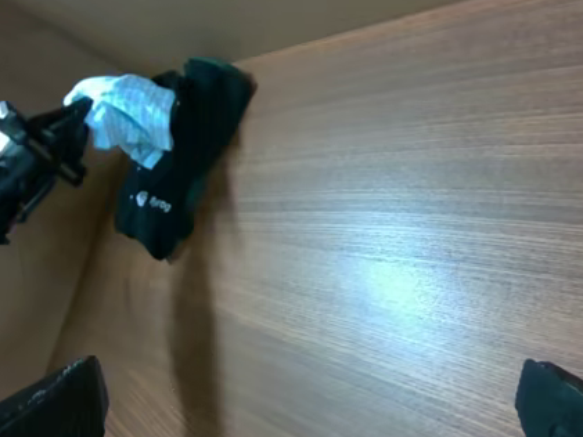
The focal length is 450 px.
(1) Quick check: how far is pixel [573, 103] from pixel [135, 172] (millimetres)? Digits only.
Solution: 595
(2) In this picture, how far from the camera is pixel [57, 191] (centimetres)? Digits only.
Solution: 85.4
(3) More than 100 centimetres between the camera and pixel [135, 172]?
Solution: no
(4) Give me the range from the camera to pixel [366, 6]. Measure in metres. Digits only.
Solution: 0.504
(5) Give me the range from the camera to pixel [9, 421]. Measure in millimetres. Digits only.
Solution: 69
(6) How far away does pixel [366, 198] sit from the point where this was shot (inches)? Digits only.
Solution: 18.0
